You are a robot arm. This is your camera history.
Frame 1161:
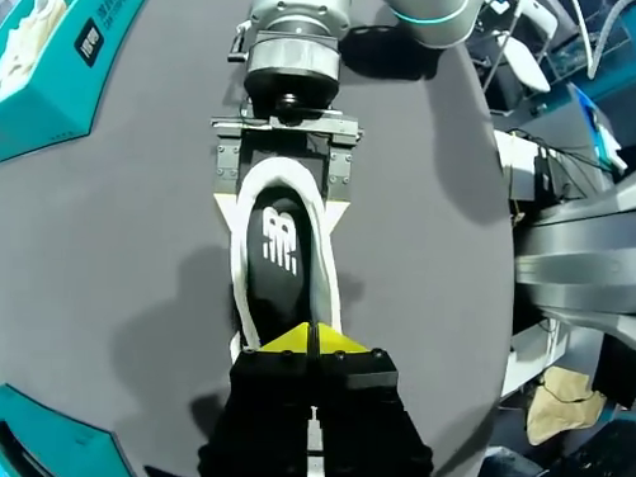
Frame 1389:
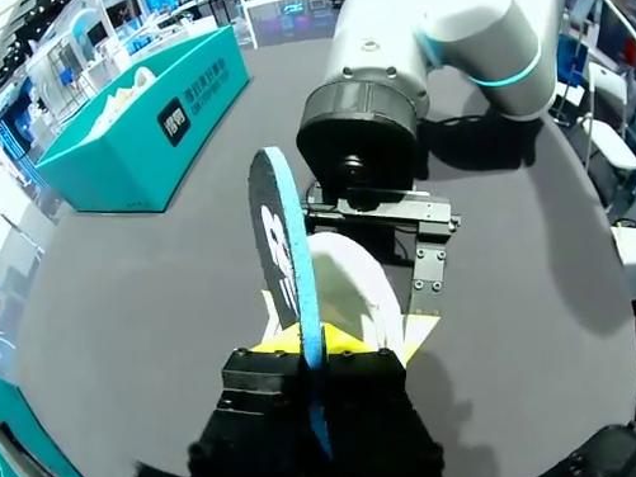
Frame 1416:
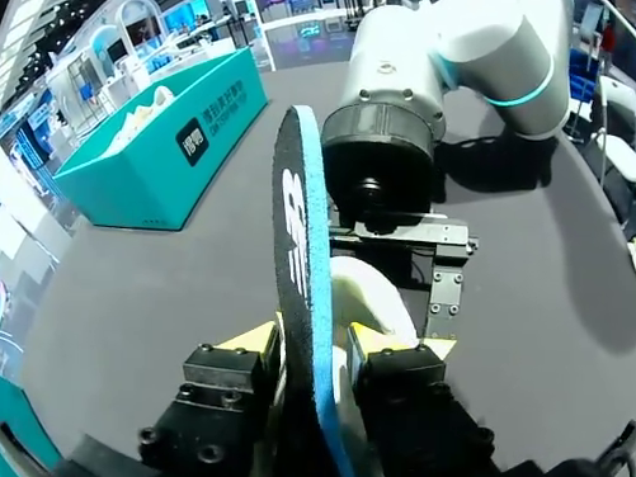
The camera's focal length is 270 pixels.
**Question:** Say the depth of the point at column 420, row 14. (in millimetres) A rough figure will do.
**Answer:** 189 mm, roughly.

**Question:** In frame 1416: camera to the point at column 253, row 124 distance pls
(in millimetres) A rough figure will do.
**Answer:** Approximately 481 mm.

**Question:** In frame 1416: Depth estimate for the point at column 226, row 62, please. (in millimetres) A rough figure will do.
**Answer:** Its depth is about 377 mm.

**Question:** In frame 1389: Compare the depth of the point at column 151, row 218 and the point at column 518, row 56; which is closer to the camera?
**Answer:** The point at column 518, row 56, it seems.

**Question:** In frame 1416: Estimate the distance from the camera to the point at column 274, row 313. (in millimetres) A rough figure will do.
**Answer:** Close to 237 mm.

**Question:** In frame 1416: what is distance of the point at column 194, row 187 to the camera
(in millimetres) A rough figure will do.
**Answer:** Roughly 353 mm from the viewpoint.

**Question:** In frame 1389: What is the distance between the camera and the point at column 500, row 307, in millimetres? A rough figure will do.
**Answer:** I'd say 190 mm.

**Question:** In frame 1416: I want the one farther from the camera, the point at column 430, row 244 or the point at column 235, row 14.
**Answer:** The point at column 235, row 14 is the farther one.

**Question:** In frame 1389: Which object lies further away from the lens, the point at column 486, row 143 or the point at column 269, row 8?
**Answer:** The point at column 269, row 8 is further away.

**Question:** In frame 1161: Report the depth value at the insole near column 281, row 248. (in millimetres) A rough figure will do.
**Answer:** 239 mm or so.

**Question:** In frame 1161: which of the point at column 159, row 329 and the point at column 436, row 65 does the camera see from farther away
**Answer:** My answer is the point at column 436, row 65.

